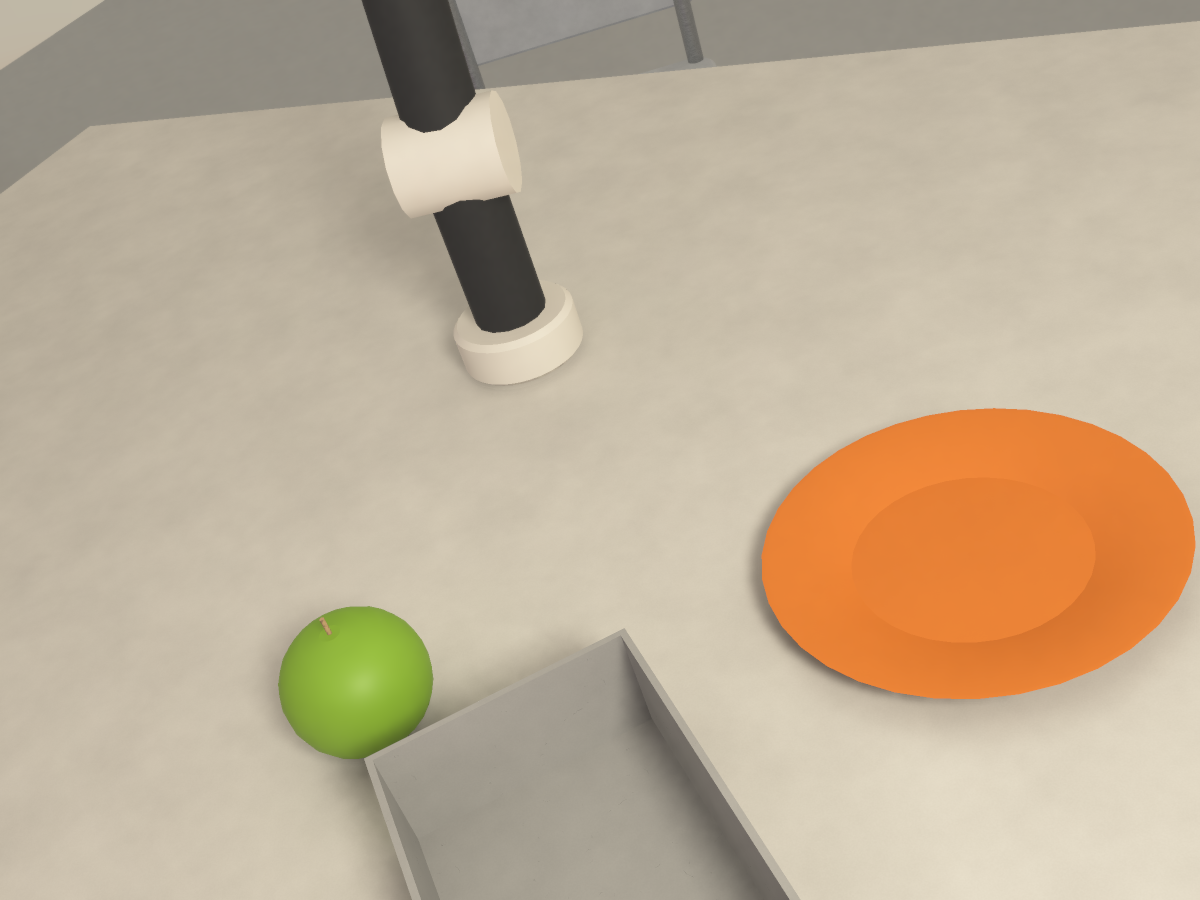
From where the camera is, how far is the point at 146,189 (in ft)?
4.726

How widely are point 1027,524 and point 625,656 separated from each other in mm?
224

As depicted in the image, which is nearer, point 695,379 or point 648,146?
point 695,379

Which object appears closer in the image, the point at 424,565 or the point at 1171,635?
the point at 1171,635

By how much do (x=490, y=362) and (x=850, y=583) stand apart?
33.4 cm

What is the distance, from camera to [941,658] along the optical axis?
2.082 ft

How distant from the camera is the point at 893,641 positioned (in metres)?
0.653

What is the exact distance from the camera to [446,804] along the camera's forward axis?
2.102ft

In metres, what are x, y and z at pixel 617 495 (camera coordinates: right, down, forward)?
(0.011, 0.027, 0.813)

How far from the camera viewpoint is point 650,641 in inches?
27.95

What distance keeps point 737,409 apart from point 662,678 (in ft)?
0.726

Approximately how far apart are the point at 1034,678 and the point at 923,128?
591mm

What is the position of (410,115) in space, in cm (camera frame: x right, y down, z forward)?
(-11.9, -21.0, 84.9)

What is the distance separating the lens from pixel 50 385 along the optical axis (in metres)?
1.137

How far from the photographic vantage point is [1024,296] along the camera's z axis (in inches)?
33.81

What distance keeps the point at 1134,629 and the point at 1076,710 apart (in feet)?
0.151

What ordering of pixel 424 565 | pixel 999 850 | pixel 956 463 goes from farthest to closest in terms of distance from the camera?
pixel 424 565 > pixel 956 463 > pixel 999 850

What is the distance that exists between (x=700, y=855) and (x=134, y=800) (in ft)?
1.048

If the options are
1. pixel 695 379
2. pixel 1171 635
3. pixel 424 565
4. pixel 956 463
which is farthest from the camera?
pixel 695 379

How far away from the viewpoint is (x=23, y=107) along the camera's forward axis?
4947 mm

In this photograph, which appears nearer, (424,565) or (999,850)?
(999,850)

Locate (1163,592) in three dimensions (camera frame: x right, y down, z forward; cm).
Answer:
(26.0, 6.6, 62.3)

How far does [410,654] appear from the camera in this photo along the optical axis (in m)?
0.675
